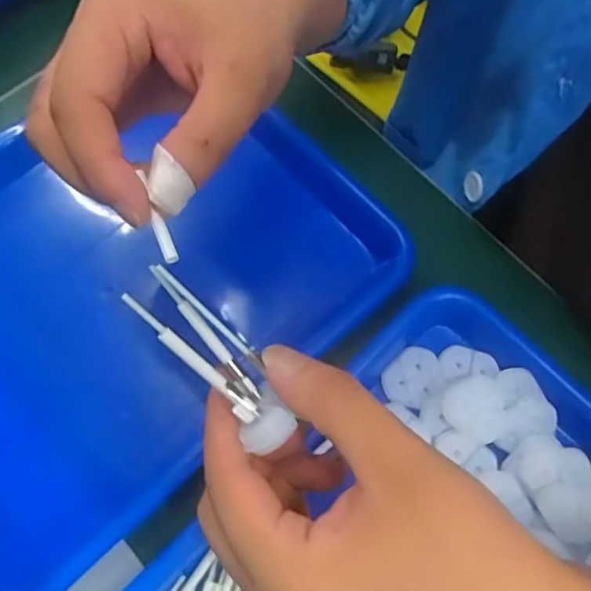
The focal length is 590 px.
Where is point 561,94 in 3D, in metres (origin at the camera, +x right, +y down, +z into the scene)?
(0.124, -0.094, 0.270)

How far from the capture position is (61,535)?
1.083 ft

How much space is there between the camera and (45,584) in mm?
310

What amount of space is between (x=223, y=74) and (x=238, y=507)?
0.158m

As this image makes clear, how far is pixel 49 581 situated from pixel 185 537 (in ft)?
0.239

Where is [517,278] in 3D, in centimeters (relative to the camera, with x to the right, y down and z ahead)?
(14.7, -1.2, 39.2)

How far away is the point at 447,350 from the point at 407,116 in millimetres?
249

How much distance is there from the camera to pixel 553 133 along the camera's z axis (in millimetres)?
294

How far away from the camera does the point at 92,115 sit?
7.90 inches

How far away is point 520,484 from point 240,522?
0.626ft

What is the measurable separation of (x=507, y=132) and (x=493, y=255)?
8.5cm

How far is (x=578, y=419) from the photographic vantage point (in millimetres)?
345

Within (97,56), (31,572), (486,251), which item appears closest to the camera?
(97,56)

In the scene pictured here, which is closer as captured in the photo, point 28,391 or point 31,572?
point 31,572

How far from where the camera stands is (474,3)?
1.152 ft

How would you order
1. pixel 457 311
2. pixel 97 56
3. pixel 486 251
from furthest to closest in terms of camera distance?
pixel 486 251 → pixel 457 311 → pixel 97 56

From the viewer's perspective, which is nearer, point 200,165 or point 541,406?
point 200,165

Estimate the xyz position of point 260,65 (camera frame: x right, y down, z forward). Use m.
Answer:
(-0.014, -0.091, 0.226)

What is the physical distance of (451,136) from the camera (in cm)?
46.9

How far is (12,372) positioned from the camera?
0.384m

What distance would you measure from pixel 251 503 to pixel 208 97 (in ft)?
0.483

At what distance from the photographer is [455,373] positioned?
0.363 metres
